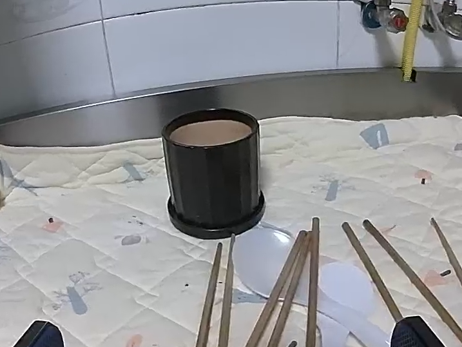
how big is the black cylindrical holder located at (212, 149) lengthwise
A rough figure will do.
~15 centimetres
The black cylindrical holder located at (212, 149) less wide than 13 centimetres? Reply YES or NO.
YES
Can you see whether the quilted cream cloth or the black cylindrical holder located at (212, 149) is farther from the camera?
The quilted cream cloth
